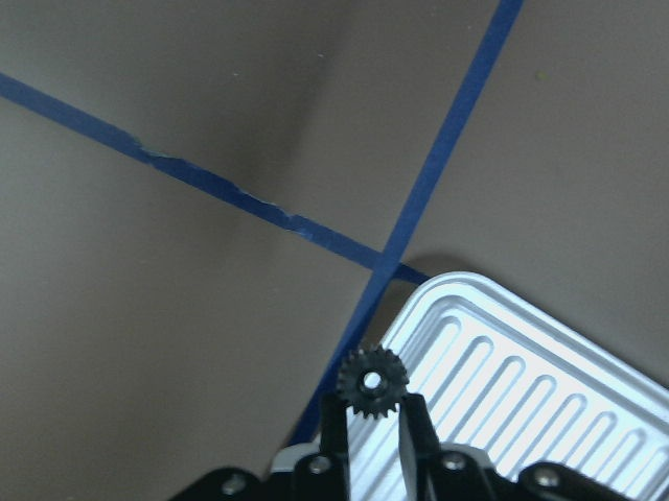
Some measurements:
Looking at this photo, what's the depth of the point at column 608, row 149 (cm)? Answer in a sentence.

In camera coordinates, the point at column 608, row 149 has a depth of 23.7 cm.

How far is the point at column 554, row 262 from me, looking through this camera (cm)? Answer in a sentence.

Measured from the camera, the point at column 554, row 262 is 24.6 cm away.

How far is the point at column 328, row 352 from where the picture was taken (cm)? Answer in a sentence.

The range from the camera to the point at column 328, row 352 is 25.3 cm.

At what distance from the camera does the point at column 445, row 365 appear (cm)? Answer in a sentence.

The picture puts the point at column 445, row 365 at a depth of 25.3 cm.

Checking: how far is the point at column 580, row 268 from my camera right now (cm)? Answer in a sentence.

Measured from the camera, the point at column 580, row 268 is 24.7 cm away.

